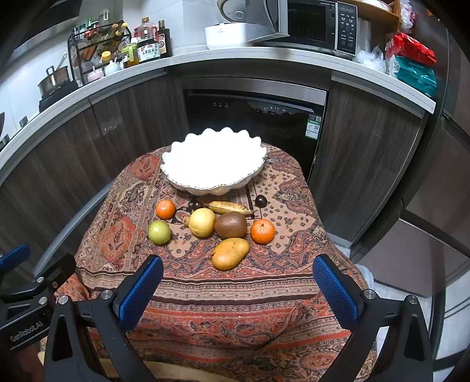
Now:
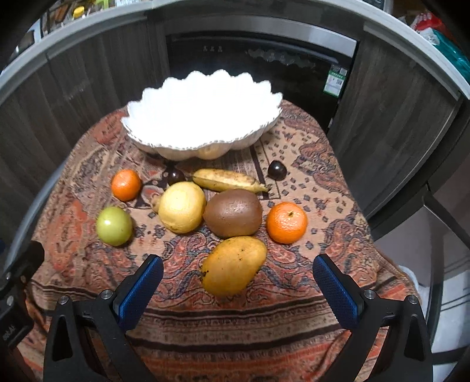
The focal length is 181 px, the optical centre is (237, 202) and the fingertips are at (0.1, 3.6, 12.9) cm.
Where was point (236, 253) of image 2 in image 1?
[230, 245]
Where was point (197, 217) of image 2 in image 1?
[211, 227]
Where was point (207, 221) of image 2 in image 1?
[216, 229]
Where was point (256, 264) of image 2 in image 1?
[241, 252]
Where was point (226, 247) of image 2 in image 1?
[225, 242]
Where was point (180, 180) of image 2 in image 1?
[200, 207]
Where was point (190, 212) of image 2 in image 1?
[207, 224]
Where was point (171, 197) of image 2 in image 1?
[196, 216]
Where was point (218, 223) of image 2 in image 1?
[221, 230]
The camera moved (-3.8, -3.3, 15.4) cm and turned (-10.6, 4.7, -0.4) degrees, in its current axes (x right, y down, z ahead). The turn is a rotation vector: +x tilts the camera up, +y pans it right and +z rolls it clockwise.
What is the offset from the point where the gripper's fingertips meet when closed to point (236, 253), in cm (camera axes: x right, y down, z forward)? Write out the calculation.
In image 1: (230, 245)
Lens distortion: small
With the camera's turn undone = (230, 245) rotated by (10.6, -4.7, 0.4) degrees = (215, 211)
Parallax in y = 211 − 253 = -42 px
Pixels from centre = 211 − 202 = 9 px
Depth = (focal length × move down − pixels from centre × move ahead) ÷ parallax = (181 × (-3.3) − 9 × 15.4) ÷ (-42) = (-597.3 − 138.6) ÷ (-42) = -735.9 ÷ (-42) = 17.5 cm
Right of the camera ≈ -0.1 cm
Down from the camera ≈ 5.1 cm
From the fingertips = (right, down, depth) − fingertips = (-0.1, 5.1, 17.5) − (0.1, 3.6, 12.9) = (-0.2, 1.5, 4.6) cm
Would closing now pinch that exact spot? no
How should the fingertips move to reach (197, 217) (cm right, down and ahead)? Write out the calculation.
In image 1: (211, 227)
Lens distortion: small
With the camera's turn undone = (211, 227) rotated by (10.6, -4.7, 0.4) degrees = (196, 193)
Parallax in y = 193 − 217 = -24 px
Pixels from centre = 193 − 202 = -9 px
Depth = (focal length × move down − pixels from centre × move ahead) ÷ parallax = (181 × (-3.3) − (-9) × 15.4) ÷ (-24) = (-597.3 − (-138.6)) ÷ (-24) = -458.7 ÷ (-24) = 19.1 cm
Right of the camera = (x − centre x) × depth ÷ focal length = (197 − 237) × 19.1 ÷ 181 = -4.2 cm
Down from the camera = (y − centre y) × depth ÷ focal length = (217 − 202) × 19.1 ÷ 181 = 1.6 cm
From the fingertips = (right, down, depth) − fingertips = (-4.2, 1.6, 19.1) − (0.1, 3.6, 12.9) = (-4.3, -2.0, 6.2) cm
Would closing now pinch that exact spot? no
